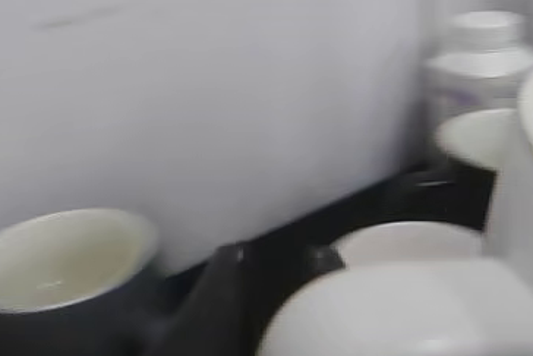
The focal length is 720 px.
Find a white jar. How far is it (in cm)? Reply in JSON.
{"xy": [485, 62], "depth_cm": 41.8}
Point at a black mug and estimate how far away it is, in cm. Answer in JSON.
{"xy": [51, 312], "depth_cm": 26.5}
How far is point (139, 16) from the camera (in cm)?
36.4
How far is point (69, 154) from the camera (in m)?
0.358
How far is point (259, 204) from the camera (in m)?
0.434
